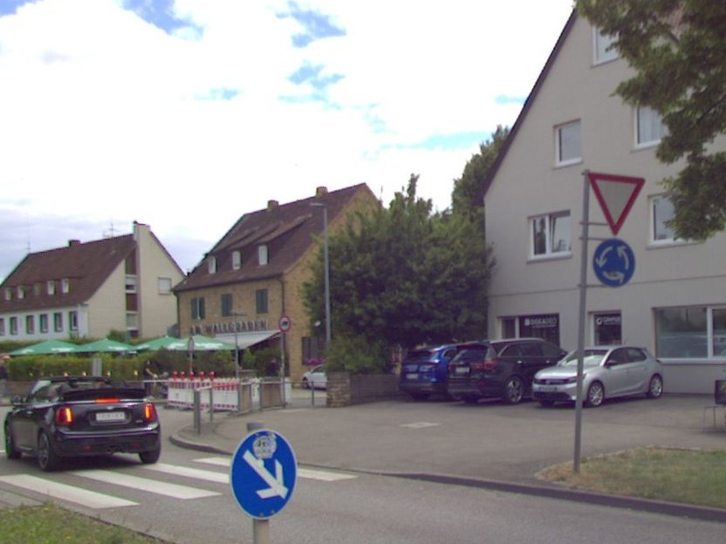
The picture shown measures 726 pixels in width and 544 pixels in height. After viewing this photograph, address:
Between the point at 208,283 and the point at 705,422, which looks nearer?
the point at 705,422

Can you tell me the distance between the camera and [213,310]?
58.3m

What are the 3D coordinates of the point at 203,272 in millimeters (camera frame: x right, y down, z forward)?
(-10767, 120, 61570)

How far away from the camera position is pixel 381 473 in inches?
453

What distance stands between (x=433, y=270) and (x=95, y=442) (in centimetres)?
1526

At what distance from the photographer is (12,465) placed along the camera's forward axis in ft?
46.8

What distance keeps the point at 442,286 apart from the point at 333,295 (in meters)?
3.49

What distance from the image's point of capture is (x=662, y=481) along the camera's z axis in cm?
887

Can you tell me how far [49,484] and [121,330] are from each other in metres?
55.4

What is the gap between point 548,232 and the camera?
90.0 ft

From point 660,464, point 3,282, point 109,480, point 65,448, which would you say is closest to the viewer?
point 660,464

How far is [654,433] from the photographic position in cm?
1385

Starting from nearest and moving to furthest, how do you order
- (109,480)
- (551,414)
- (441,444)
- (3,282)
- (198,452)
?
(109,480)
(441,444)
(198,452)
(551,414)
(3,282)

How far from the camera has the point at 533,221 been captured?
92.3 feet

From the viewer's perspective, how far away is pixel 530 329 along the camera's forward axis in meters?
28.3

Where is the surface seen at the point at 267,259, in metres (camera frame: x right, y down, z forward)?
(-5.68, -0.69, 54.36)

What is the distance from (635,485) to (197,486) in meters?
5.36

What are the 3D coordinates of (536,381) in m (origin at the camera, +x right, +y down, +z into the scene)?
(4.22, 2.59, 20.76)

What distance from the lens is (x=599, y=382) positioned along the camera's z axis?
20.5m

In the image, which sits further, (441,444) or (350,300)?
(350,300)

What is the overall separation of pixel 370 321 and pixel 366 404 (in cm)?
355

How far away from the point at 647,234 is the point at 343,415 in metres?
10.2

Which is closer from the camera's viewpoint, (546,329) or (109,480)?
(109,480)
